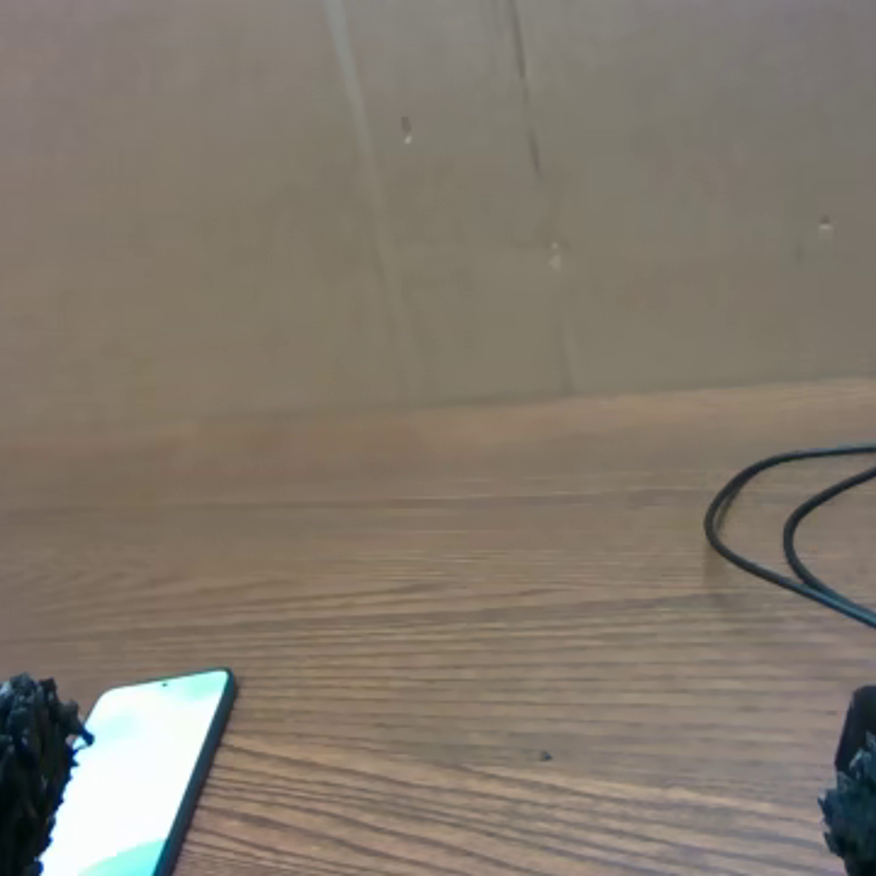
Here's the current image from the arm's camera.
1. How far are the pincers' tips from the phone? Give it in mm. Number only.
338
